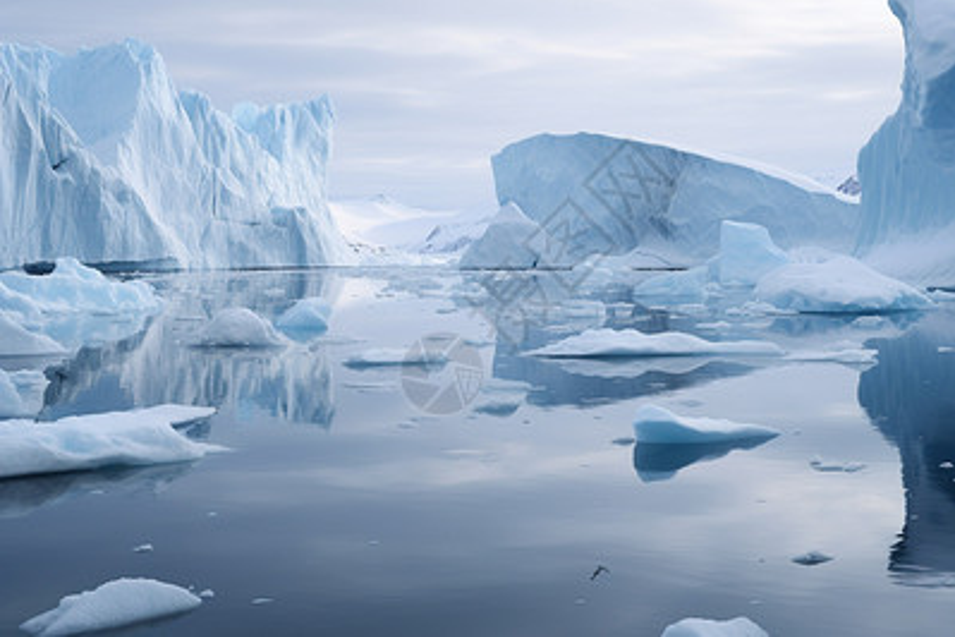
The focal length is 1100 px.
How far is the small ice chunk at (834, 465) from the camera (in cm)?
589.3
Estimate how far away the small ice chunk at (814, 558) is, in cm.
421.7
